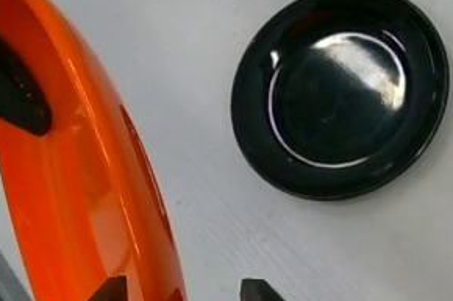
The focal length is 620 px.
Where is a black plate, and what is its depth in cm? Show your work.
Location: (341, 89)
Endpoints: (233, 92), (447, 92)
Size in pixels = 447 - 233 = 214 px
Physical size ~ 14.6 cm
Distance = focal length * physical size / size in pixels = 620 * 14.6 / 214 = 42.3 cm
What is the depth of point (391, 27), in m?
0.403
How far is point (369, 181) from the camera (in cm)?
39.0
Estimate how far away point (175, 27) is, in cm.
50.6
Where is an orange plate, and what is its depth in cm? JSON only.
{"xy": [86, 211], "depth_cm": 22.7}
